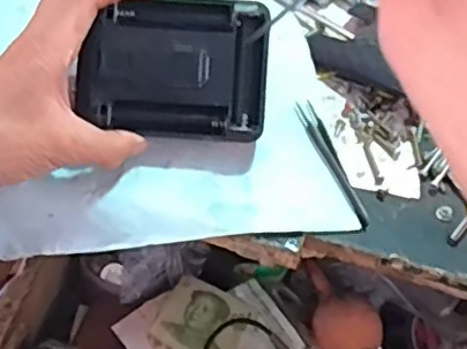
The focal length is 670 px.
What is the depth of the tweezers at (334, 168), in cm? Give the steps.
Opposite edges: (302, 103), (365, 230)
Real size across the view: about 9.1 cm
Size in pixels = sqrt((365 - 302)^2 + (230 - 103)^2) = 142 px
Distance from the camera = focal length * real size / size in pixels = 670 * 9.1 / 142 = 42.9 cm
